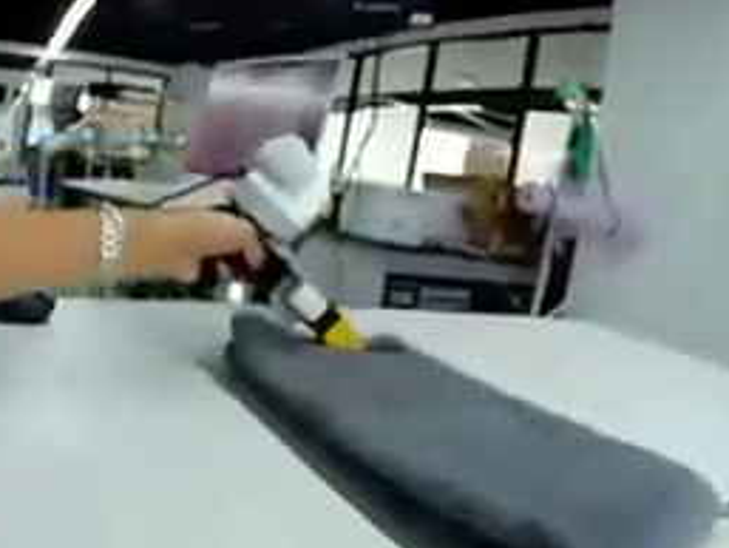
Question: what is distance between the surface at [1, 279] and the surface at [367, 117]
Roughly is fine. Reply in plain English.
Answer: 508 cm

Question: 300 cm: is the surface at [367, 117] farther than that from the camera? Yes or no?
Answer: yes

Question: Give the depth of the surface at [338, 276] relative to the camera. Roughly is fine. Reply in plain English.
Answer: Maybe 257 cm.

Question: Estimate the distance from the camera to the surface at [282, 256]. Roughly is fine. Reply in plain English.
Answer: Its depth is about 47 cm.

